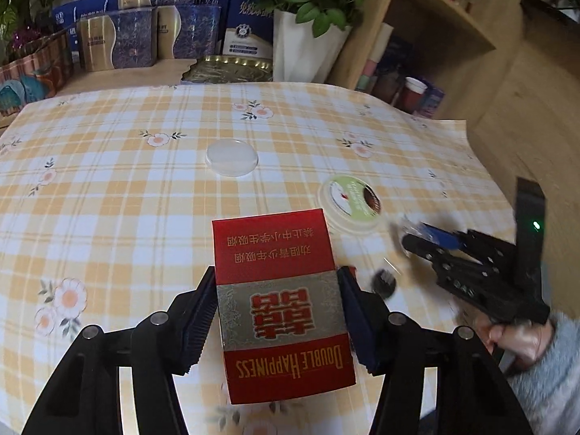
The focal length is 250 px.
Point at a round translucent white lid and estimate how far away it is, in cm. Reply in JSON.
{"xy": [228, 157], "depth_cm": 29.5}
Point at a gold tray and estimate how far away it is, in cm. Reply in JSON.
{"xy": [217, 68], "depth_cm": 55.3}
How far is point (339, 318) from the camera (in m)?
0.097
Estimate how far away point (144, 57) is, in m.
0.492
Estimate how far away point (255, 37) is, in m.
0.605
